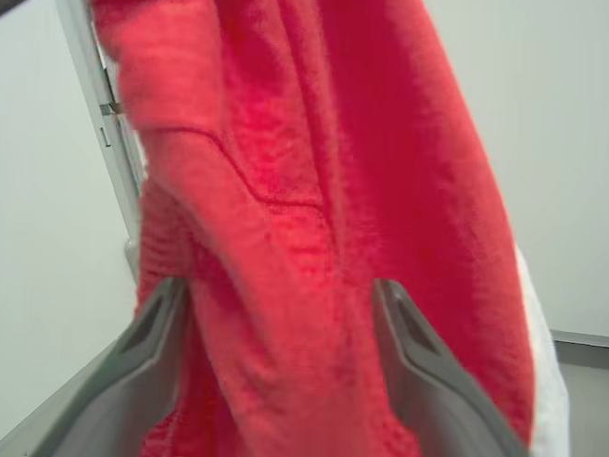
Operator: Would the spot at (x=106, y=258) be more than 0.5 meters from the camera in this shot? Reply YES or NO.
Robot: YES
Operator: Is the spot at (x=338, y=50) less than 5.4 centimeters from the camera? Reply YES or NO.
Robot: NO
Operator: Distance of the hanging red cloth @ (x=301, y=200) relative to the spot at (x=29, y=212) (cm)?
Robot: around 72 centimeters
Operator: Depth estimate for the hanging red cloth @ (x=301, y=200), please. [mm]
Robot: around 110 millimeters
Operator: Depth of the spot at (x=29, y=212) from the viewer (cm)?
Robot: around 68 centimeters
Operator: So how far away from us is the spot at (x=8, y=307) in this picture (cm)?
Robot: around 66 centimeters
